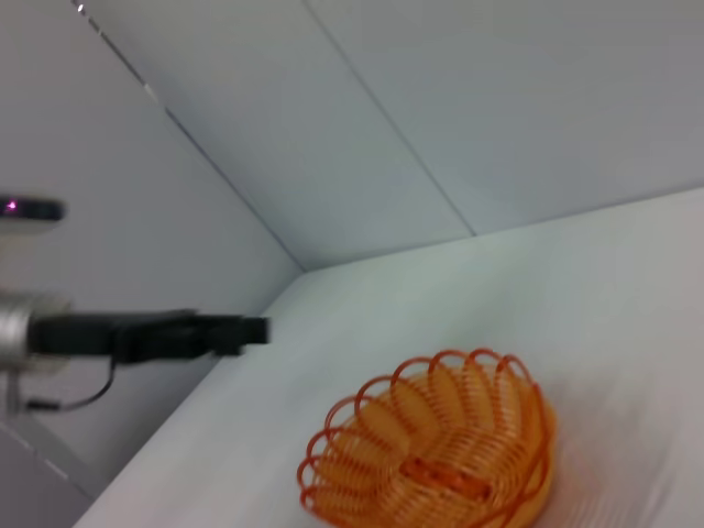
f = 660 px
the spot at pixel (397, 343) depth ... 59.0 cm
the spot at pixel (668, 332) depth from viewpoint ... 37.6 cm
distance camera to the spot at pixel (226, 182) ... 95.8 cm
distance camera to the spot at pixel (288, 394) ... 66.7 cm
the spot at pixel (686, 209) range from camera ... 45.6 cm
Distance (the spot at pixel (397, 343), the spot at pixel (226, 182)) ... 47.1 cm
